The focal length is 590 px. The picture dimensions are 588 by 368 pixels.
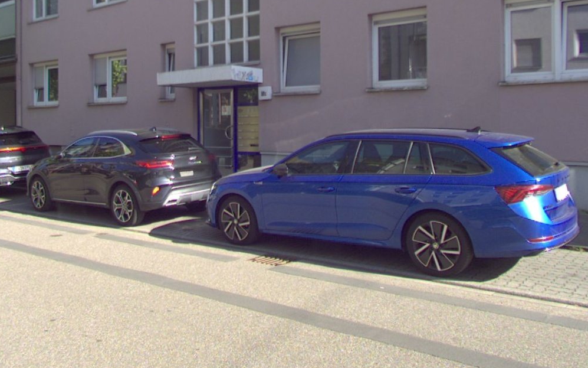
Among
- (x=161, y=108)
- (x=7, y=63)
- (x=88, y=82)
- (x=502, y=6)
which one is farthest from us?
(x=7, y=63)

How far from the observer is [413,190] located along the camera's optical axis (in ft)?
20.8

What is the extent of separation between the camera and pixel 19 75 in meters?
18.6

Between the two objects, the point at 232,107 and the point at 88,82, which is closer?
the point at 232,107

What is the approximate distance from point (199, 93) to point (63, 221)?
5399 mm

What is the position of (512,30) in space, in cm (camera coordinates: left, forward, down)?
(-363, 1017, -251)

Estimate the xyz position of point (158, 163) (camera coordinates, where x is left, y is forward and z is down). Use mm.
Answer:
(2111, 8977, -309)

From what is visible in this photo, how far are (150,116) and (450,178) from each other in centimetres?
1040

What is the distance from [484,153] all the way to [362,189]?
4.30 feet

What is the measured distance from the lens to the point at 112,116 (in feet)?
52.3

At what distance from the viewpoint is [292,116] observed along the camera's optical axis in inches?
491

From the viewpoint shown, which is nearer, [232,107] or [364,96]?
[364,96]

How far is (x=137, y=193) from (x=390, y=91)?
5.07 m

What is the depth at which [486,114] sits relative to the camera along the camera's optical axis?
33.7 feet

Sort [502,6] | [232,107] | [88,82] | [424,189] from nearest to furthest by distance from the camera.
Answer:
[424,189]
[502,6]
[232,107]
[88,82]

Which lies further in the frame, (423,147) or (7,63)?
(7,63)

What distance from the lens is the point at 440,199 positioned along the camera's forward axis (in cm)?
621

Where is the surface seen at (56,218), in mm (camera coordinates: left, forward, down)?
(4219, 10174, 616)

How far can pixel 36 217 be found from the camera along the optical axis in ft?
34.4

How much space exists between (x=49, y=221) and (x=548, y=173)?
7.70 meters

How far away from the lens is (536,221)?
590 centimetres

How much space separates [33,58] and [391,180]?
610 inches

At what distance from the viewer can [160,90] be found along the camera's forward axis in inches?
583
